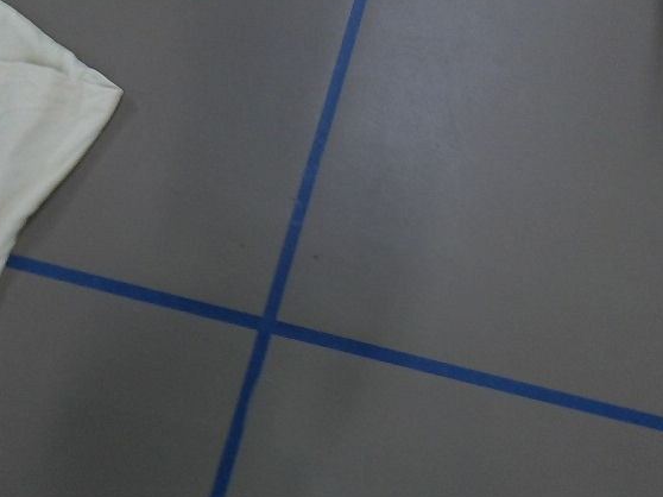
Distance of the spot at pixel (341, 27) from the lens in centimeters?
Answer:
44.1 centimeters
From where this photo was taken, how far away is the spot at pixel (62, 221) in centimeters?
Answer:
39.7 centimeters
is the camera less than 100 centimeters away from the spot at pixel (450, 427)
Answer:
Yes
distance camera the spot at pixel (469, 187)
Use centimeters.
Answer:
42.4 centimeters
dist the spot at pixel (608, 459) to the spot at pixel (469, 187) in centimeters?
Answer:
21.8 centimeters
